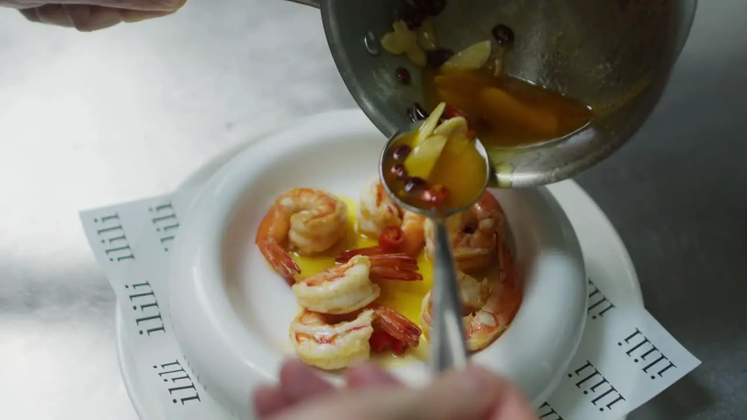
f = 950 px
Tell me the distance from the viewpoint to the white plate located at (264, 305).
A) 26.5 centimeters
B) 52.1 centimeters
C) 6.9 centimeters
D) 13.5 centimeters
B
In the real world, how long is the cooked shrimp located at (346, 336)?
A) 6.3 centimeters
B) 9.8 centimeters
A
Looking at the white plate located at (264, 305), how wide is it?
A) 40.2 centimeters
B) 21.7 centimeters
B
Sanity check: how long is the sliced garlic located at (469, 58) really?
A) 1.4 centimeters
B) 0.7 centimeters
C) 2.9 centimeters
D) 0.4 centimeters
C
